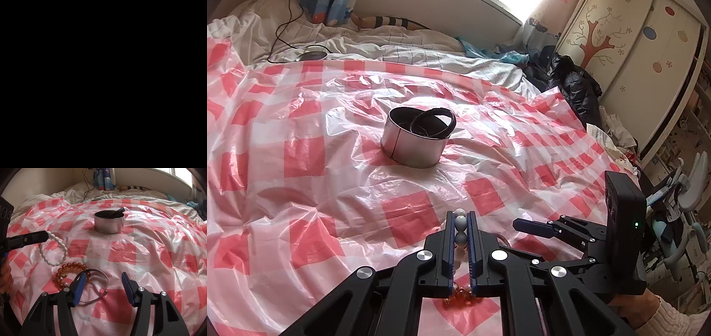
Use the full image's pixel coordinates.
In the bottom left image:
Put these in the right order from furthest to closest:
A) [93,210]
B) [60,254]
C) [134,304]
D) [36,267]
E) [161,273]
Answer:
[93,210] → [60,254] → [36,267] → [161,273] → [134,304]

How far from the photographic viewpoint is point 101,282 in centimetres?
13.1

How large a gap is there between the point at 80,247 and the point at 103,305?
14.2 centimetres

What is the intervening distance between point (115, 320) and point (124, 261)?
10.9cm

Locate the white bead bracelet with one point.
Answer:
[54,250]

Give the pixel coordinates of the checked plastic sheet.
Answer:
(142, 250)

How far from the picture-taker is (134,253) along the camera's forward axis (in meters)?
0.161

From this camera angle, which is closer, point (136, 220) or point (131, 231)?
point (131, 231)

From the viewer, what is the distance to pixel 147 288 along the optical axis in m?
0.104

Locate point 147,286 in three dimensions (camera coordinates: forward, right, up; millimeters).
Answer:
(107, 71, -51)

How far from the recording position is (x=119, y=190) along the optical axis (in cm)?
65.9

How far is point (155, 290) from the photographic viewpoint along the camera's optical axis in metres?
0.095

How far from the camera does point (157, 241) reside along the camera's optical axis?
16.6 centimetres

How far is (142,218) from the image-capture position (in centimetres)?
28.0

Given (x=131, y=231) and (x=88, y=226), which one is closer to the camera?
(x=131, y=231)

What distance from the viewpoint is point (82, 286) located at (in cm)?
9.7

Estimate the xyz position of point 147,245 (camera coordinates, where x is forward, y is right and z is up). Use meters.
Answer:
(0.166, 0.102, 0.022)

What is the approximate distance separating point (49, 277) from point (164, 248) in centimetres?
27.2

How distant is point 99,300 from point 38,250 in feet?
0.864
